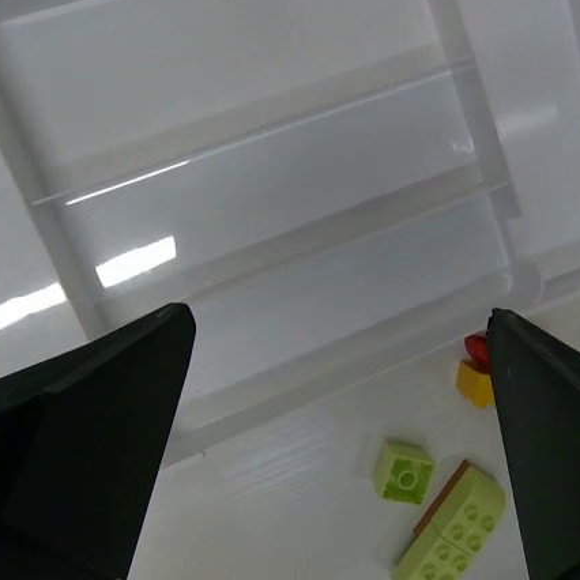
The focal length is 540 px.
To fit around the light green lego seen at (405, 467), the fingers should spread 1.5 in.
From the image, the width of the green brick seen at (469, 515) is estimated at 1.4 in.
